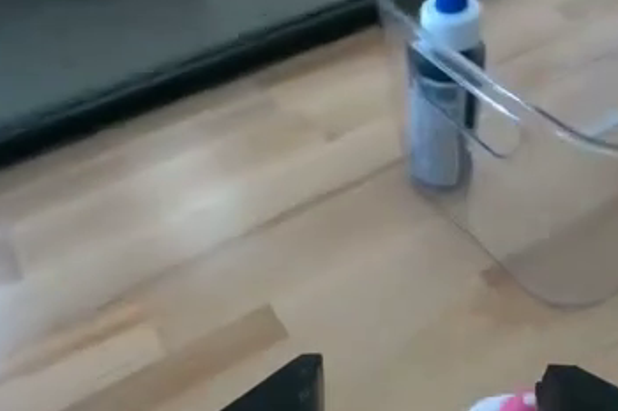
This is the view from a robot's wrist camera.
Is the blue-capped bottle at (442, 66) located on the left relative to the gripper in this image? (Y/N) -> N
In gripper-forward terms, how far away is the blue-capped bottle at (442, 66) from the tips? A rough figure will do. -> 0.15 meters.
